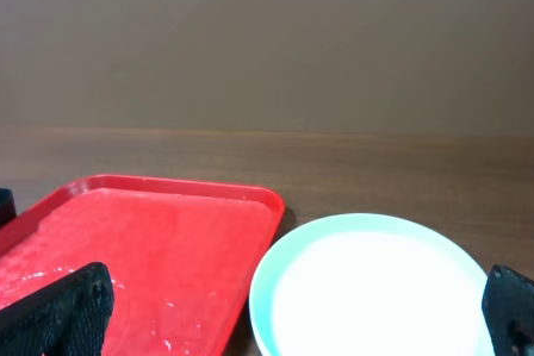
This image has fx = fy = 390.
In a straight line, how far is the white plate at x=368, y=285 from the fingertips?
=> 25.3 centimetres
Tell me the gap between the fingertips and the red tray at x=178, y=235.
=> 34.2 centimetres
